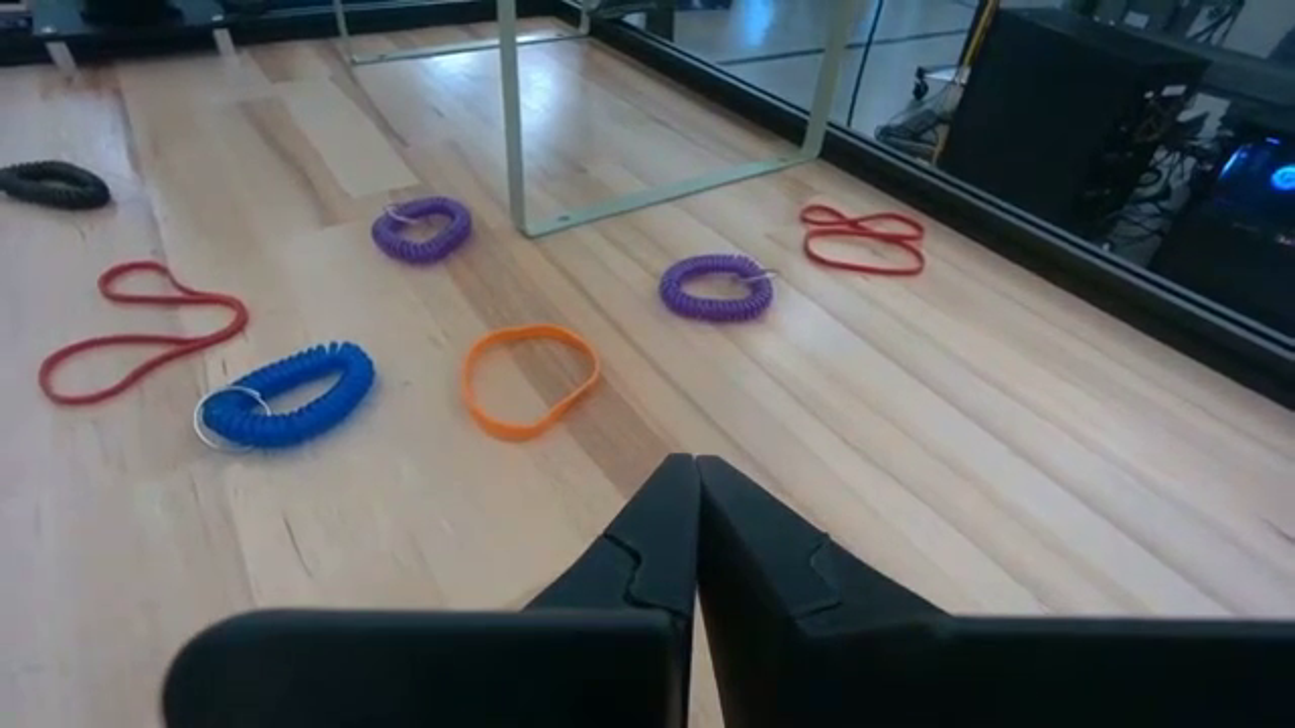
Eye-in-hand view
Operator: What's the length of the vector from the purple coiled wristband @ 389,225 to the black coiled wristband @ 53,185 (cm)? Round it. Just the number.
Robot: 18
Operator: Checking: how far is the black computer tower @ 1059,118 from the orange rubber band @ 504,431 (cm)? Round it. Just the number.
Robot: 226
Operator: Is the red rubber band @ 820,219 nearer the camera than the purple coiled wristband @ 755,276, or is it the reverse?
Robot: purple coiled wristband
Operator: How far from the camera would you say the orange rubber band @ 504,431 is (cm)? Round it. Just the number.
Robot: 24
